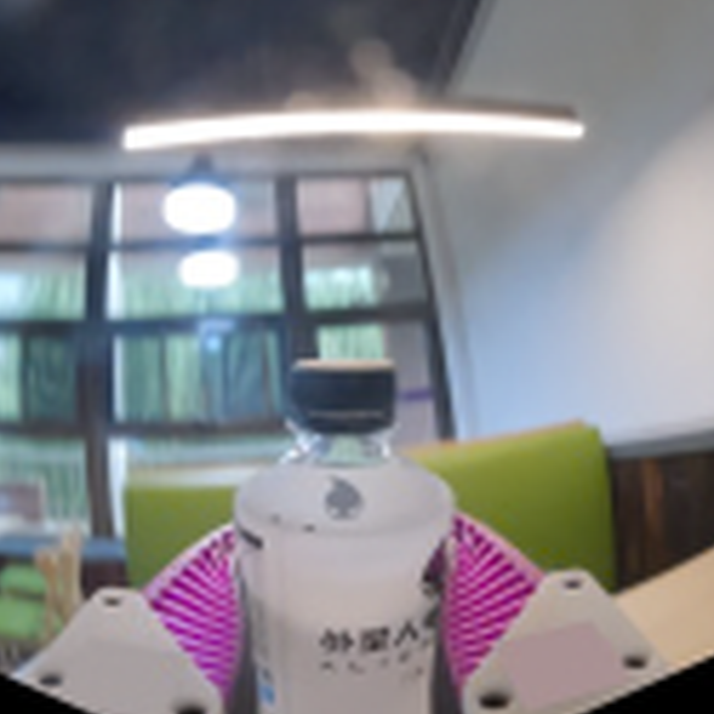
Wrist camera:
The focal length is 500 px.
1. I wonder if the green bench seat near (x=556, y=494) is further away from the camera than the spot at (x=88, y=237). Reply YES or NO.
NO
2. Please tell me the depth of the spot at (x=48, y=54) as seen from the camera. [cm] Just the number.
201.3
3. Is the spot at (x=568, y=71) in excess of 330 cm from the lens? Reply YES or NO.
NO
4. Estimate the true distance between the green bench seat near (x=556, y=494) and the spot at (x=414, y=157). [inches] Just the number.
119.1
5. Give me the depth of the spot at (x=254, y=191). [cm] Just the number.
342.3
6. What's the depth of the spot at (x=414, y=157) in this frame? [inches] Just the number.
143.9
